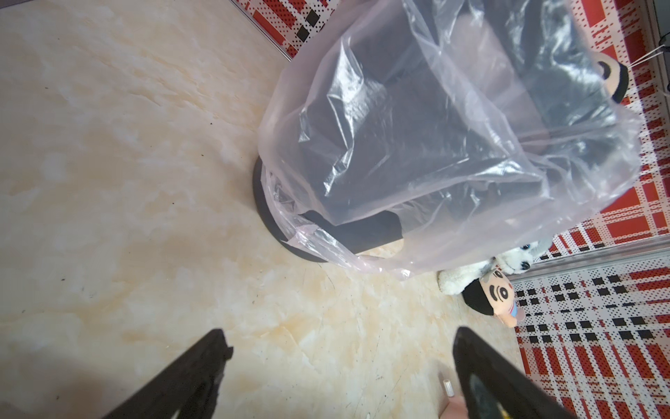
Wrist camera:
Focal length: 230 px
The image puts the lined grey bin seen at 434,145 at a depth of 11.7 centimeters.
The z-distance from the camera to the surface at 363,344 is 32.5 centimeters.
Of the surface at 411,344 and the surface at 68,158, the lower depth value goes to the surface at 68,158.
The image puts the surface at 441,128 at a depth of 11.4 centimeters.
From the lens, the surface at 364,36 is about 11.1 centimeters away.
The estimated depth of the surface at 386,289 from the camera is 39.9 centimeters.
